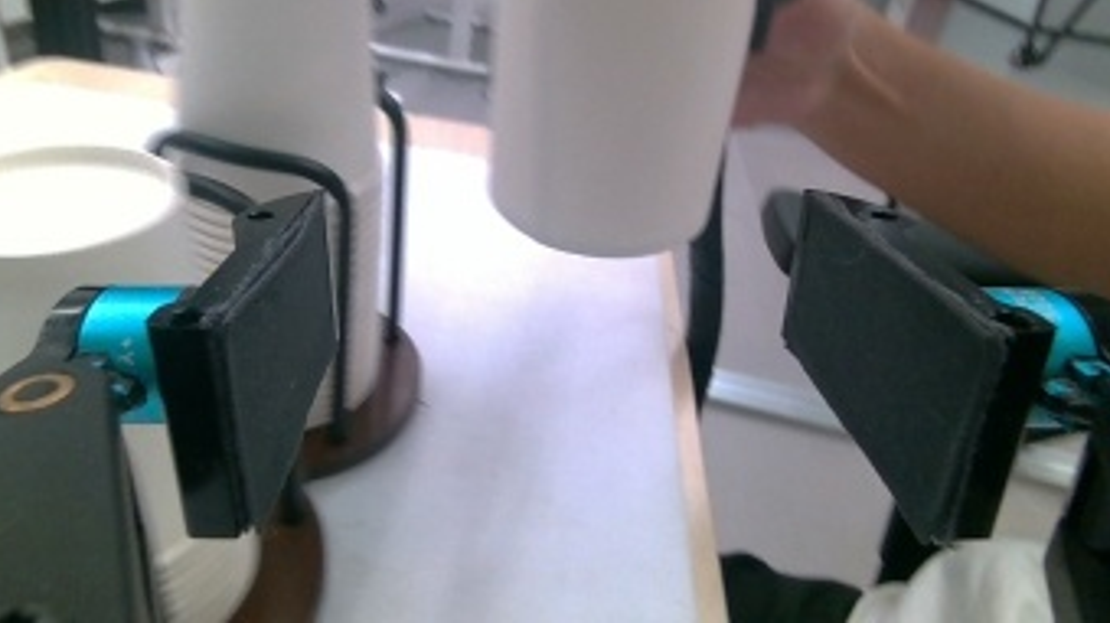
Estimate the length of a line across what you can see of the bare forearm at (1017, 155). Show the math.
Physical size: about 6.9 cm
Opposite edges: (983, 246), (1040, 96)
Size in pixels = sqrt((1040 - 983)^2 + (246 - 96)^2) = 160 px
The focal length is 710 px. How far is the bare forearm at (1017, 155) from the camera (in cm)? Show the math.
Depth = focal length * physical size / size in pixels = 710 * 6.9 / 160 = 30.6 cm
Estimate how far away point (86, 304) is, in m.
0.080
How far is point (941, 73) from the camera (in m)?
0.299
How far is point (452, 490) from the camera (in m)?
0.276
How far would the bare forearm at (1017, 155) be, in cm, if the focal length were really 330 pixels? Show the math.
Depth = focal length * physical size / size in pixels = 330 * 6.9 / 160 = 14.2 cm
